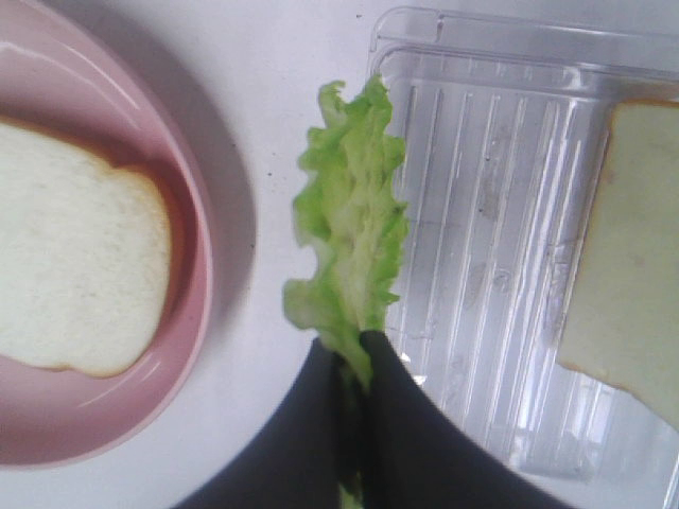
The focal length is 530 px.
Of pixel (45, 409) and pixel (445, 15), the more remote from the camera is pixel (45, 409).
The range from the camera to pixel (624, 164) is 7.9 inches.
Measured from the camera, pixel (580, 103) sits behind pixel (231, 492) by 5.8 inches.
From where the picture was taken, pixel (40, 75) is about 8.6 inches away.
Between pixel (100, 237) and pixel (624, 164), the distance is 8.0 inches.
